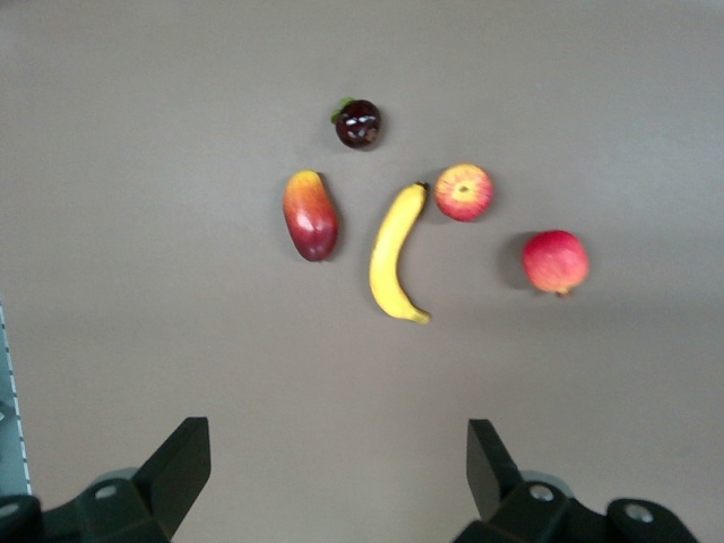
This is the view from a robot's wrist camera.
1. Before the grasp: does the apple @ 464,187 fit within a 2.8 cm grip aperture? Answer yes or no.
no
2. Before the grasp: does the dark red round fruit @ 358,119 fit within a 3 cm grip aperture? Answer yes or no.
no
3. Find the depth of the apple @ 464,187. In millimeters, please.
532 mm
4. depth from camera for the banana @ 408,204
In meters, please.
0.570 m
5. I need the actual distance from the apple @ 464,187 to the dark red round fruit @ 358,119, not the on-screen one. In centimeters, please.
15.8 cm
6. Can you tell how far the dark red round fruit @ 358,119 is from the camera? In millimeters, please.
549 mm
